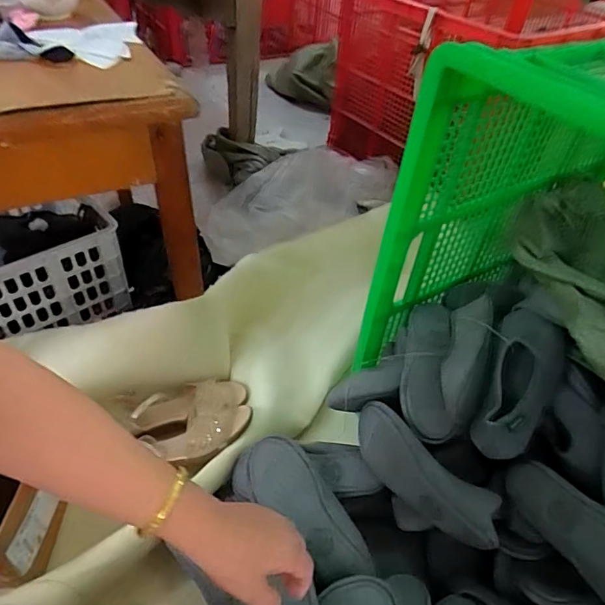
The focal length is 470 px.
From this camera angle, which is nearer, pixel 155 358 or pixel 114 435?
pixel 114 435

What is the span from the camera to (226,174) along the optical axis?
1.47 metres

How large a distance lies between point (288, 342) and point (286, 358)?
0.199ft

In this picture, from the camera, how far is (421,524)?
64.4cm

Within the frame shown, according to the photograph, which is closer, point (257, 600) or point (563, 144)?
point (257, 600)

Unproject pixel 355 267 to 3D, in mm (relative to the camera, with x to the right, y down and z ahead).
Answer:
(133, -89, 1172)

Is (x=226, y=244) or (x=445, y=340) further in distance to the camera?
(x=226, y=244)

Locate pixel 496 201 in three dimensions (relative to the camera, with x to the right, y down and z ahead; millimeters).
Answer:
(318, -165, 769)

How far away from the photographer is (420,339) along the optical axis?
759mm

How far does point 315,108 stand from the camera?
1991 mm

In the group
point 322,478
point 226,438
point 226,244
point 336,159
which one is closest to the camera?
point 322,478

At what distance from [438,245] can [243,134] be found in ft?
3.70

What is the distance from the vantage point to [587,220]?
0.81 metres

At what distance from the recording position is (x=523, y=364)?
66.7 cm

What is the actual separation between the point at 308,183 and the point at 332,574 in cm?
109.5

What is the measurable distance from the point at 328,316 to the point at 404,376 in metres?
0.43

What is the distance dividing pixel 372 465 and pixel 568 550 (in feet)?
0.85

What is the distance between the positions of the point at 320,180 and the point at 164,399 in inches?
33.09

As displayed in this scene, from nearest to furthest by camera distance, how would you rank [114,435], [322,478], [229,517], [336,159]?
[114,435], [229,517], [322,478], [336,159]

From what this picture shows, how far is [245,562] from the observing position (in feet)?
1.27

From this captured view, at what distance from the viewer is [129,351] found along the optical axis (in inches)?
32.62

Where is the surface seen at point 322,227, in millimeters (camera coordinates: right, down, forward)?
(55, -201, 1254)

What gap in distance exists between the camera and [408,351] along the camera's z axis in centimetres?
73.4
